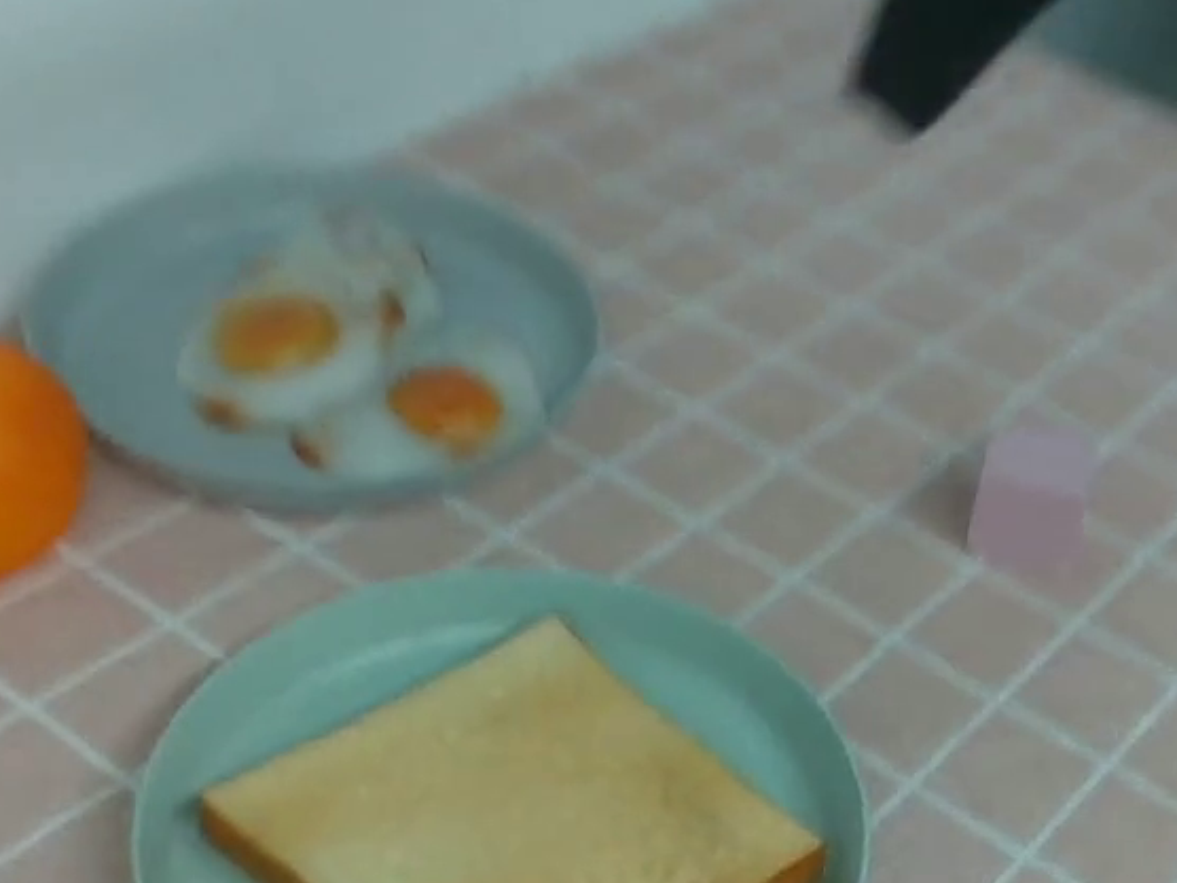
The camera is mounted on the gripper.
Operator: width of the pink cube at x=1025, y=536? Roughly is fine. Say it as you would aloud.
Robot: four centimetres
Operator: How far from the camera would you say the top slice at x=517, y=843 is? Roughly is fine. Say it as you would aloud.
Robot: fifty centimetres
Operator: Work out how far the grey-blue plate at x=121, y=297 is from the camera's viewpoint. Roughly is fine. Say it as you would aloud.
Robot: seventy centimetres
